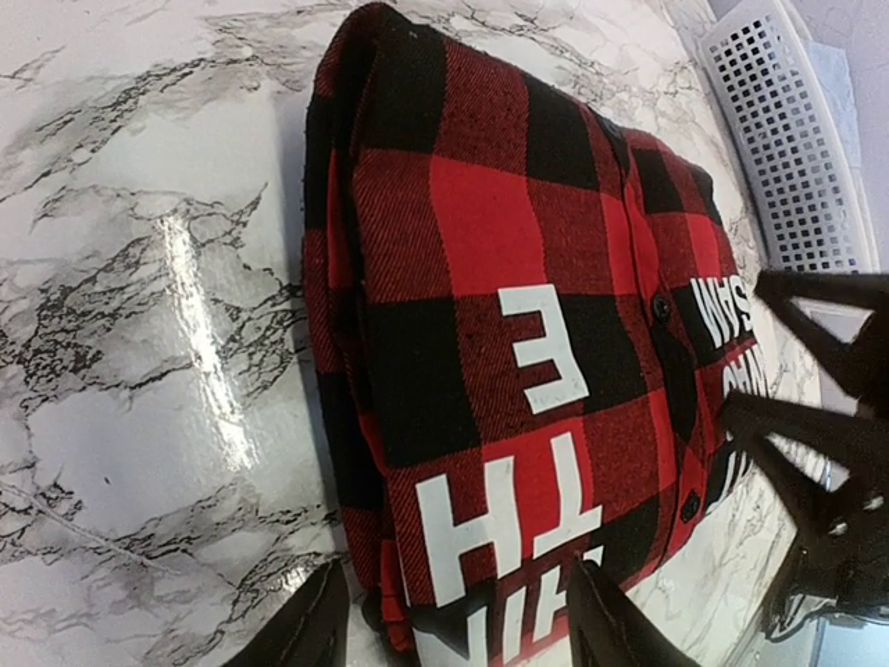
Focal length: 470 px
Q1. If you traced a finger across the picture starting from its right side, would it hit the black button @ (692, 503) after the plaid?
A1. No

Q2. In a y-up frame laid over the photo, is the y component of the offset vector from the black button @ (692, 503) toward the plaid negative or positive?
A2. Positive

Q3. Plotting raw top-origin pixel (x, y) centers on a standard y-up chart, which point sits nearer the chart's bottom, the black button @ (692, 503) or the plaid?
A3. The plaid

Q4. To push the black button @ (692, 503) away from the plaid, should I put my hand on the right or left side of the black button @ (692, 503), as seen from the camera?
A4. Left

